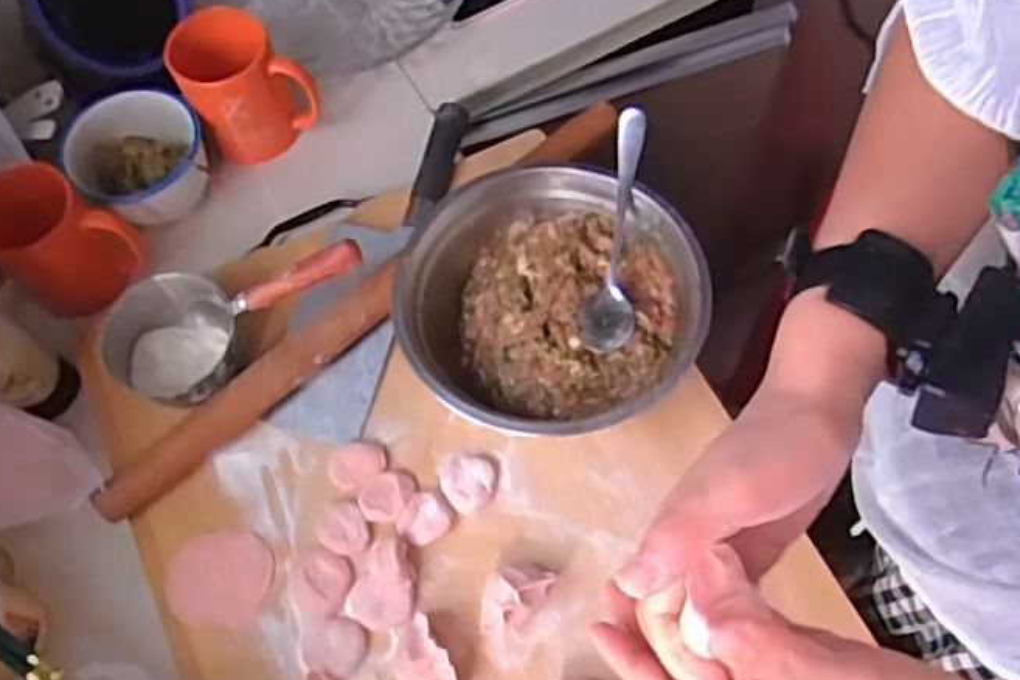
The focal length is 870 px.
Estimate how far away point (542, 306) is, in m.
0.571
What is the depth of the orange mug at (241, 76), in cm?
72.4
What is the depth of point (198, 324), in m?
0.586
